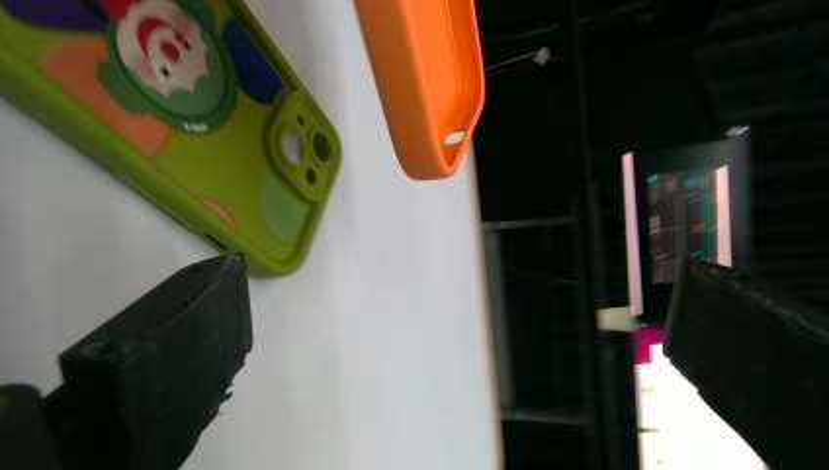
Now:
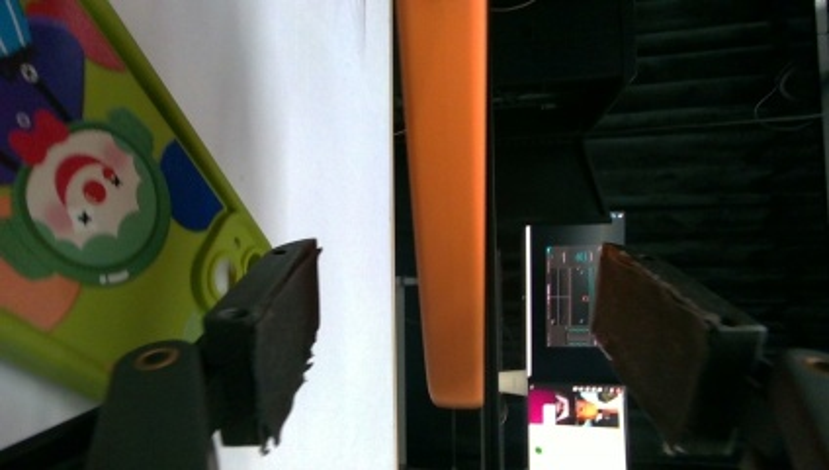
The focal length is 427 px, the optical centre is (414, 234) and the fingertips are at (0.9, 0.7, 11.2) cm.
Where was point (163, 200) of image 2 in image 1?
[229, 70]
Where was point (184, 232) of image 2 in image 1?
[251, 101]
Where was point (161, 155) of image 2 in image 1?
[222, 30]
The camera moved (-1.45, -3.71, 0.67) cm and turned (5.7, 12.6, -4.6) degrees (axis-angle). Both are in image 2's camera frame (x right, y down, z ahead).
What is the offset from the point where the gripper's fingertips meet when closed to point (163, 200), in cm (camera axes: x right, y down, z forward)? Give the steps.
In image 1: (229, 70)
Lens distortion: small
With the camera's turn undone = (229, 70) rotated by (-5.7, -12.6, 4.6) degrees = (128, 81)
Parallax in y = 81 - 200 = -119 px
Pixels from centre = 81 - 234 = -153 px
Depth = (focal length * move down - pixels from centre * move ahead) / parallax = (427 * (-3.71) - (-153) * 0.67) / (-119) = (-1584.17 - (-102.51)) / (-119) = -1481.66 / (-119) = 12.5 cm
Right of the camera = (x - centre x) * depth / focal length = (163 - 414) * 12.5 / 427 = -7.3 cm
Down from the camera = (y - centre y) * depth / focal length = (200 - 234) * 12.5 / 427 = -1.0 cm
Offset = (right, down, depth) - fingertips = (-7.3, -1.0, 12.5) - (0.9, 0.7, 11.2) = (-8.2, -1.7, 1.3) cm
Would closing now pinch that exact spot? no
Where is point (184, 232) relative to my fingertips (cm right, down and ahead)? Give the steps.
In image 1: (251, 101)
Lens distortion: small
With the camera's turn undone = (251, 101) rotated by (-5.7, -12.6, 4.6) degrees = (150, 117)
Parallax in y = 117 - 232 = -115 px
Pixels from centre = 117 - 234 = -117 px
Depth = (focal length * move down - pixels from centre * move ahead) / parallax = (427 * (-3.71) - (-117) * 0.67) / (-115) = (-1584.17 - (-78.39)) / (-115) = -1505.78 / (-115) = 13.1 cm
Right of the camera = (x - centre x) * depth / focal length = (184 - 414) * 13.1 / 427 = -7.1 cm
Down from the camera = (y - centre y) * depth / focal length = (232 - 234) * 13.1 / 427 = -0.1 cm
Offset = (right, down, depth) - fingertips = (-7.1, -0.1, 13.1) - (0.9, 0.7, 11.2) = (-8.0, -0.8, 1.9) cm
Would closing now pinch that exact spot? no
